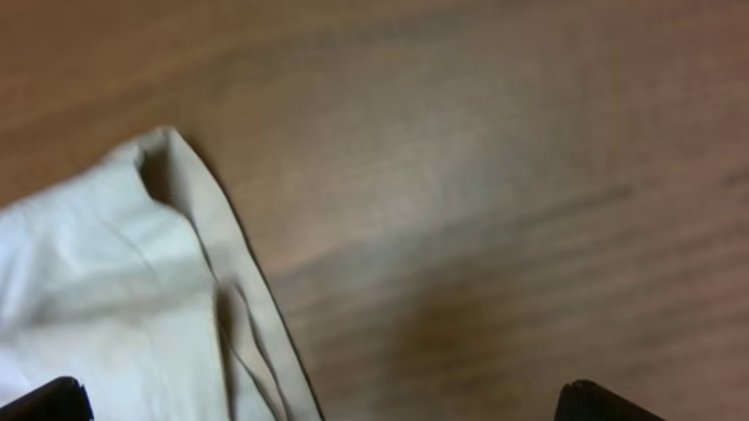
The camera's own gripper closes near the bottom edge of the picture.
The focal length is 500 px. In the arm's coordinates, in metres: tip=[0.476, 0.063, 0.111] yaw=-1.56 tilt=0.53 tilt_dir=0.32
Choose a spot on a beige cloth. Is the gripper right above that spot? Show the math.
Beige cloth: pixel (74, 288)
Spot straight below the gripper: (372, 328)
Error right in the image ≈ -0.144 m
Error up in the image ≈ 0.015 m
Image right, in the arm's axes = (cos(yaw), sin(yaw)) = (cos(-1.56), sin(-1.56)) = (0.011, -1.000)
Image up, in the arm's axes = (-sin(yaw), cos(yaw)) = (1.000, 0.011)
Move = error right × image right + error up × image up = -0.144 × (0.011, -1.000) + 0.015 × (1.000, 0.011) = (0.013, 0.144) m
Goal = tip + move = (0.476, 0.063) + (0.013, 0.144) = (0.489, 0.207) m
Distance to move = √(0.013² + 0.144²) = 0.145 m
Lined up (within 0.02 m)? 0.145 ≥ 0.02, so no
